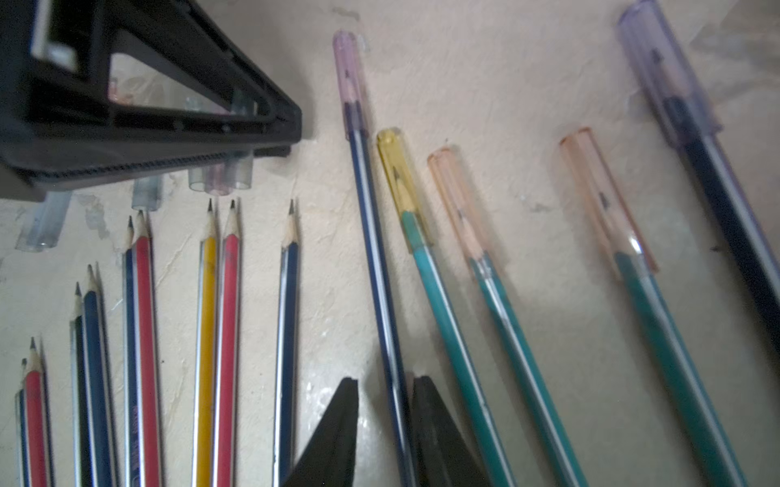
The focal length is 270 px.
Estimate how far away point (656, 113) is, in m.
0.091
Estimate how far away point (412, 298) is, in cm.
10.5
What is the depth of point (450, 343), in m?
0.094
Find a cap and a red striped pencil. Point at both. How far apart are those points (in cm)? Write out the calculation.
Cap: at (618, 234), depth ≈ 8.5 cm
Red striped pencil: at (231, 242), depth ≈ 12.6 cm
Difference across the image ≈ 14.3 cm
Depth difference = 12.6 − 8.5 = 4.1 cm
Total distance = √(difference across the image² + depth difference²) = √(14.3² + 4.1²) = 14.9 cm
